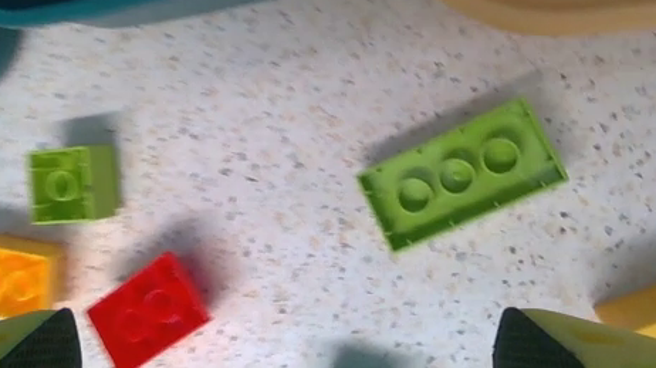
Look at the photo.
### After mirroring the image horizontally, which of the two has the smaller x coordinate, the green lego at 473,169 or the orange-yellow lego at 3,276?
the green lego

### If the image gets a direction arrow showing which way the green lego at 473,169 must move to reach the gripper, does it point right or left?
left

### With a left-right mirroring error, which side of the gripper would the orange-yellow lego at 3,276 show up on in the camera image, left or right?
right

